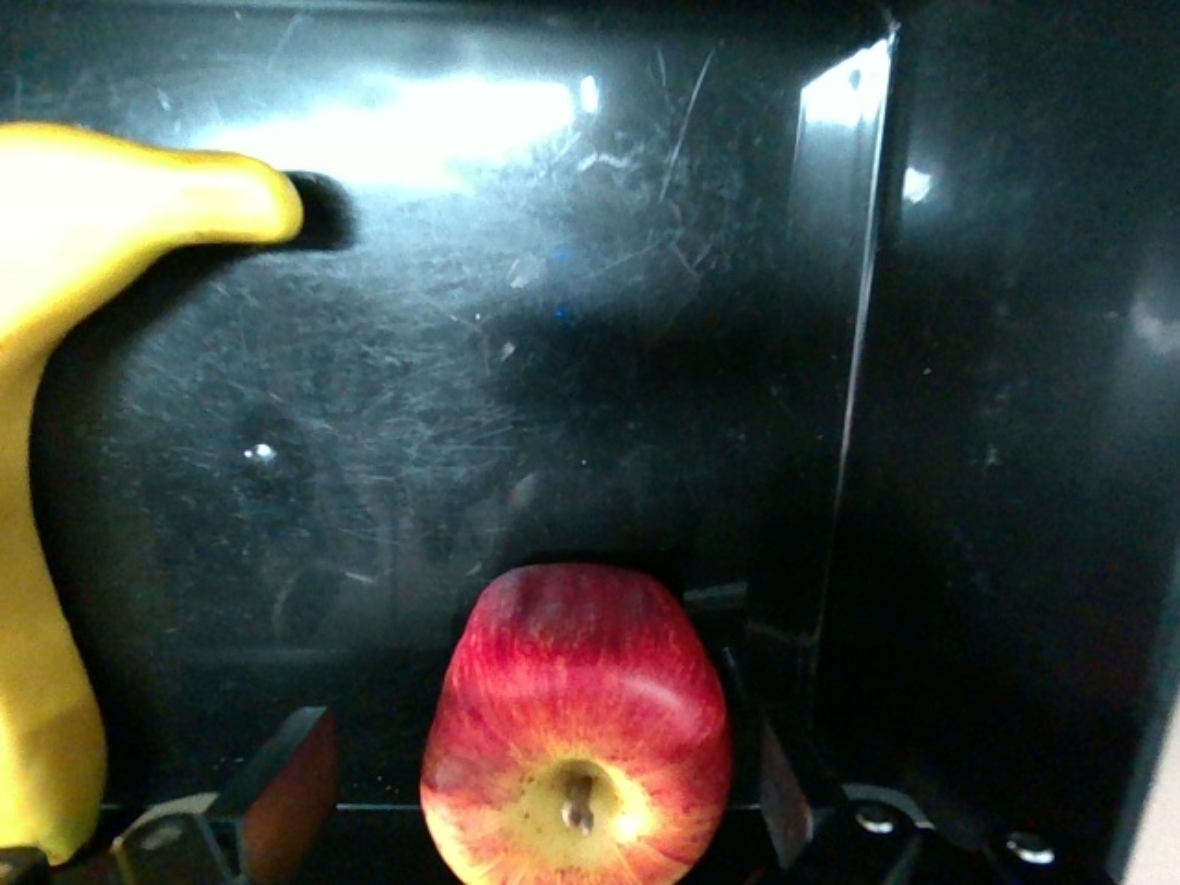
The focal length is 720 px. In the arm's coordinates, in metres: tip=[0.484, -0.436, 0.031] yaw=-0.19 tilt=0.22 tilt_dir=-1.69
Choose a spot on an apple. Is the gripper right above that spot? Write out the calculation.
Apple: at (579, 760)
Where the gripper would land: (550, 720)
Offset right in the picture ~ 0.007 m
Offset up in the picture ~ 0.010 m, ignoring height (the point only appears below the landing spot because of the viewpoint)
Picture right, in the arm's axes = (cos(yaw), sin(yaw)) = (cos(-0.19), sin(-0.19)) = (0.982, -0.189)
Picture up, in the arm's axes = (-sin(yaw), cos(yaw)) = (0.189, 0.982)
Move = offset right * picture right + offset up * picture up = 0.007 * (0.982, -0.189) + 0.010 * (0.189, 0.982) = (0.009, 0.008) m
Target = tip + move = (0.484, -0.436) + (0.009, 0.008) = (0.493, -0.428) m
Length of the move = sqrt(0.009**2 + 0.008**2) = 0.012 m
Lined up (within 0.02 m)? 0.012 < 0.02, so yes
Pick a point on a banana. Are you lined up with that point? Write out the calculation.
Banana: at (96, 203)
Where the gripper would land: (550, 720)
Offset right in the picture ~ -0.083 m
Offset up in the picture ~ 0.114 m
Picture right, in the arm's axes = (cos(yaw), sin(yaw)) = (cos(-0.19), sin(-0.19)) = (0.982, -0.189)
Picture up, in the arm's axes = (-sin(yaw), cos(yaw)) = (0.189, 0.982)
Move = offset right * picture right + offset up * picture up = -0.083 * (0.982, -0.189) + 0.114 * (0.189, 0.982) = (-0.060, 0.128) m
Target = tip + move = (0.484, -0.436) + (-0.060, 0.128) = (0.424, -0.308) m
Length of the move = sqrt((-0.060)**2 + 0.128**2) = 0.141 m
Lined up (within 0.02 m)? 0.141 >= 0.02, so no
